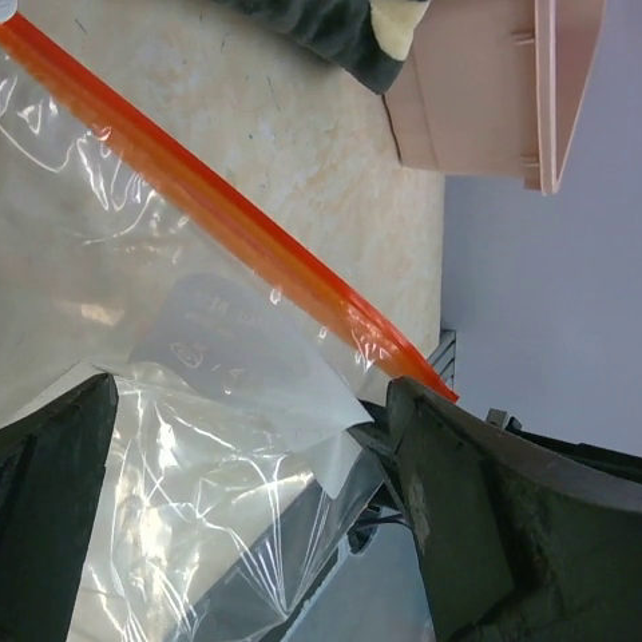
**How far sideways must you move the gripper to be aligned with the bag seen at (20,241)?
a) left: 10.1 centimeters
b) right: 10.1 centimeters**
a

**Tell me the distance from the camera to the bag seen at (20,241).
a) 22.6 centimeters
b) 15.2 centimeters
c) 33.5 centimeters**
a

